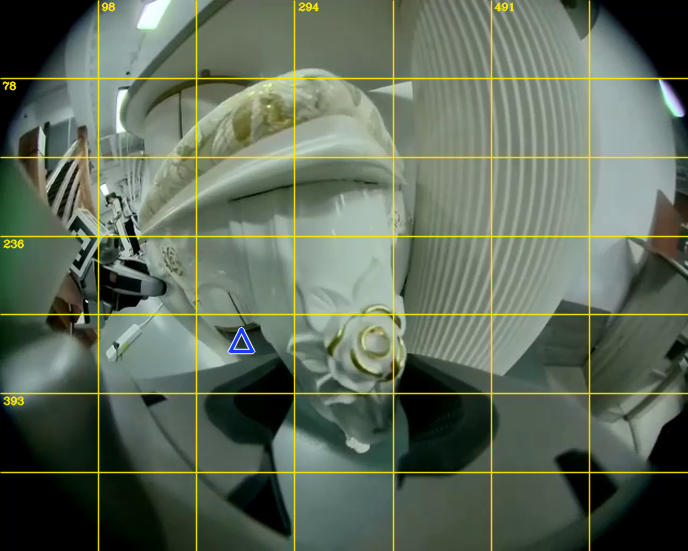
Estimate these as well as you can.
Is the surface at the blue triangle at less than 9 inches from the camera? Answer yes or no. no
